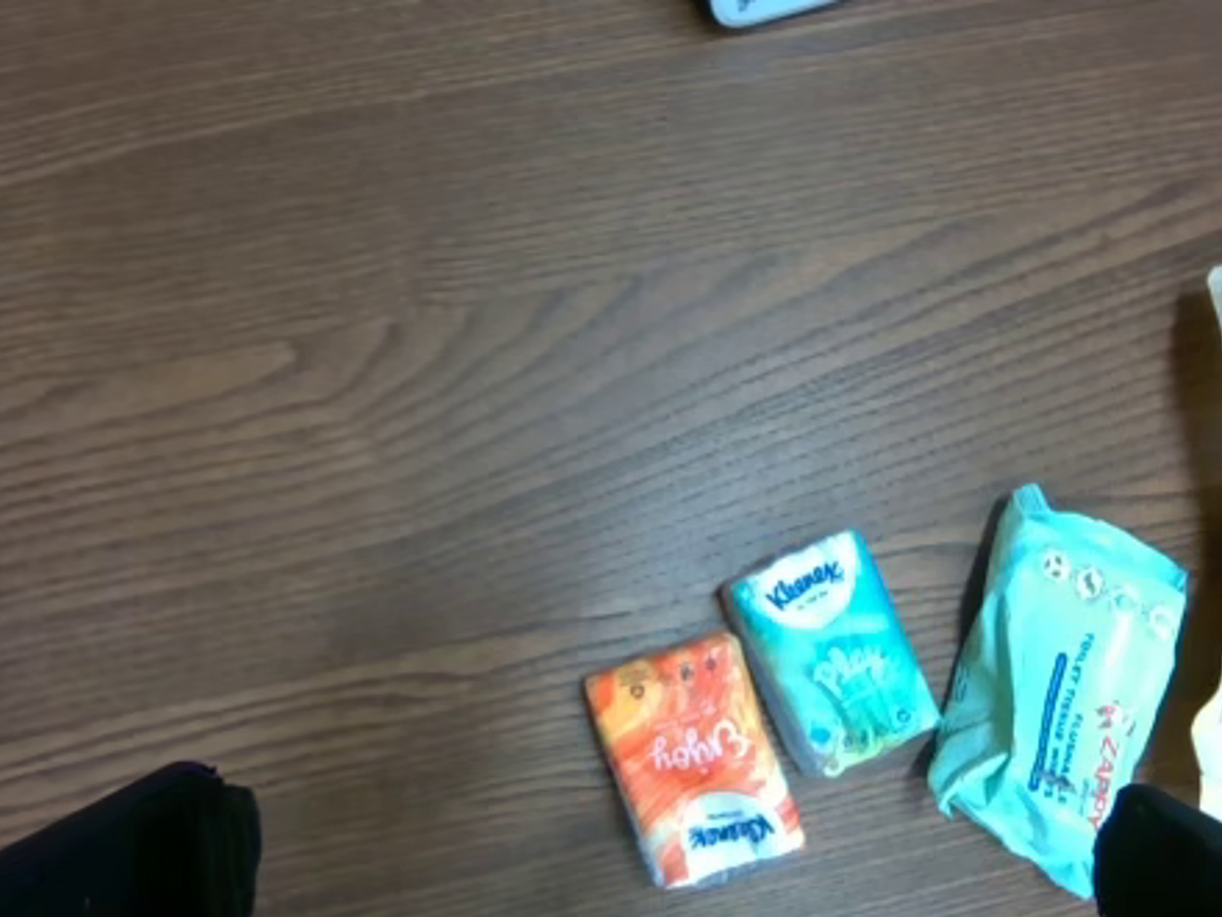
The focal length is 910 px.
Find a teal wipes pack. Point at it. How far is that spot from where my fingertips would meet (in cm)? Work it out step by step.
Where the fingertips would meet: at (663, 822), depth ≈ 9.5 cm
Teal wipes pack: at (1070, 651), depth ≈ 31.5 cm
Forward = object depth - fingertip depth = 31.5 - 9.5 = 22.0 cm
Right of the fingertips ≈ 14.0 cm
Down from the fingertips ≈ 1.8 cm
Distance = √(forward² + right² + down²) = √(22.0² + 14.0² + 1.8²) = 26.1 cm
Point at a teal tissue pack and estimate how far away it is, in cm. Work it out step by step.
Pixel: (812, 609)
Edges: (787, 554), (873, 756)
Apparent size = √((873 - 787)² + (756 - 554)²) = 220 px
Real size ≈ 7.3 cm
Distance from the camera = focal length × real size / apparent size = 910 × 7.3 / 220 = 30.2 cm
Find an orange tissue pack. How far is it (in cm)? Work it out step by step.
Pixel: (676, 707)
Edges: (656, 653), (731, 871)
Apparent size = √((731 - 656)² + (871 - 653)²) = 231 px
Real size ≈ 7.4 cm
Distance from the camera = focal length × real size / apparent size = 910 × 7.4 / 231 = 29.2 cm
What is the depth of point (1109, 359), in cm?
36.0
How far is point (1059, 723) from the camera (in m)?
0.308
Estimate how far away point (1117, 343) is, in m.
0.361
